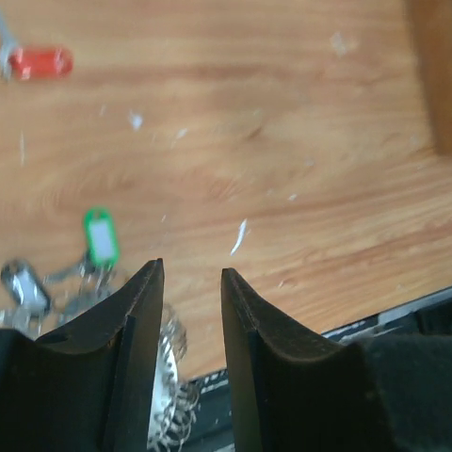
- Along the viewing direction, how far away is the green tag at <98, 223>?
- 29.2 cm
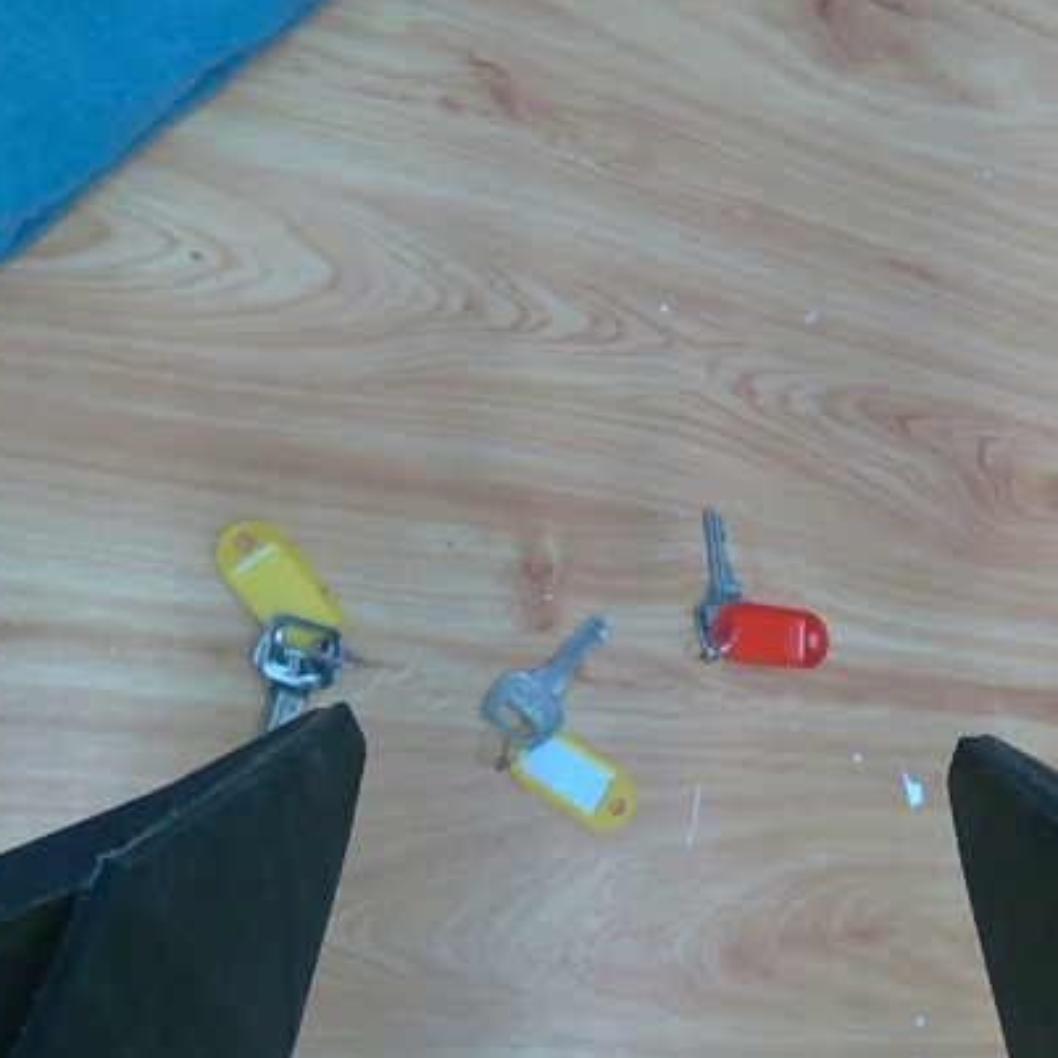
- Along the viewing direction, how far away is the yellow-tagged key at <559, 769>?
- 34.3 cm
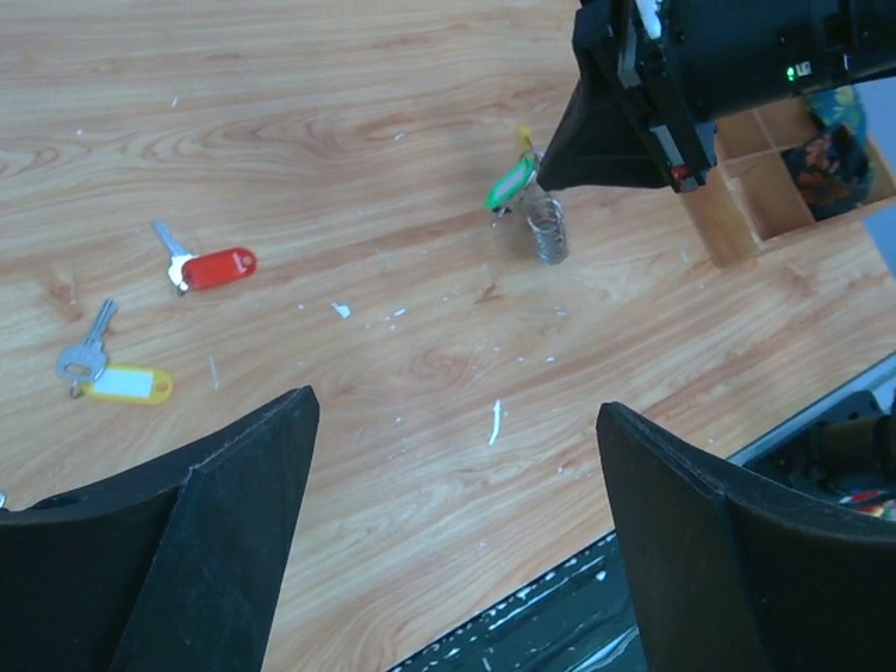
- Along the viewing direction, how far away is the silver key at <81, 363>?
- 32.0 cm
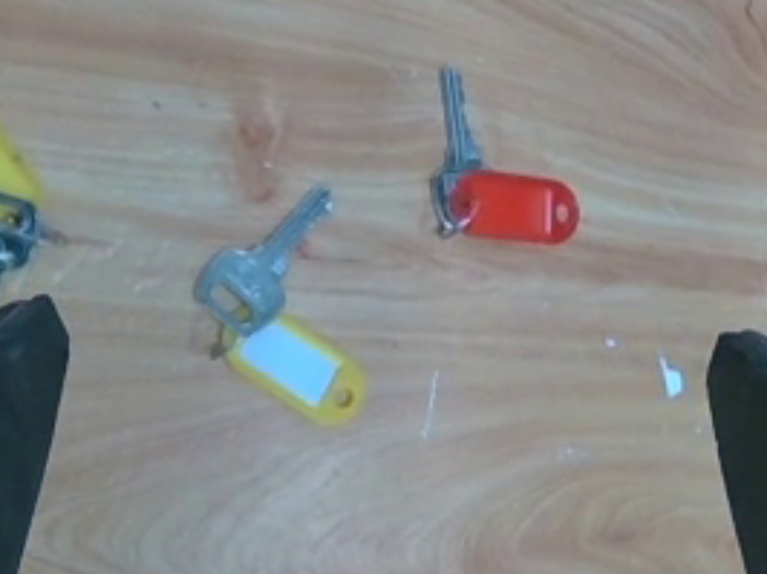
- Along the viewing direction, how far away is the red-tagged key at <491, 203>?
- 37.0 cm
